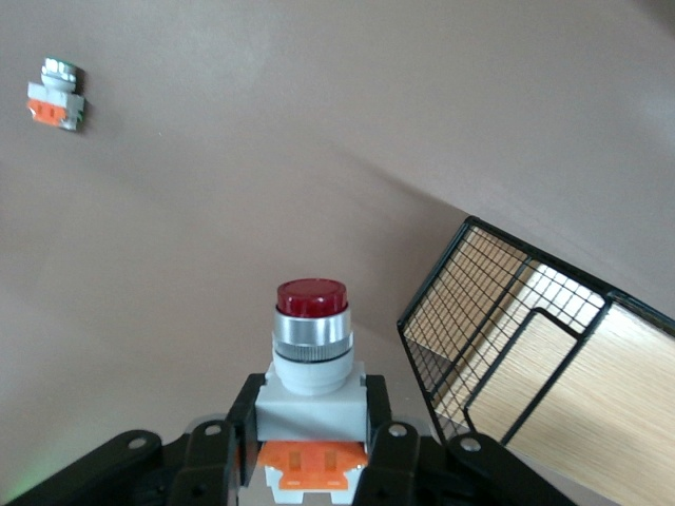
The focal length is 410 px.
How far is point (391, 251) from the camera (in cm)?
47.2
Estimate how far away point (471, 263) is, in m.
0.409
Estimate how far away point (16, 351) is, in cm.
50.1
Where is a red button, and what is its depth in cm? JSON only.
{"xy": [301, 297], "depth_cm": 13.1}
